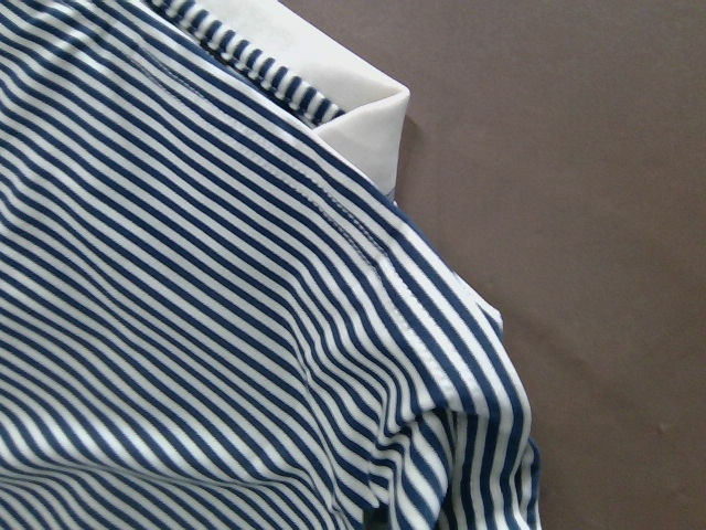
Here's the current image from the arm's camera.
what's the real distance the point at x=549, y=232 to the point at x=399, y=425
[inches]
3.6 inches
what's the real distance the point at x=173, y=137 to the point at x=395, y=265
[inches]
4.1 inches
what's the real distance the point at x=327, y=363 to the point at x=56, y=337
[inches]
4.8 inches
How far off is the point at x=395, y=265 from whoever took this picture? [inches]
7.1 inches
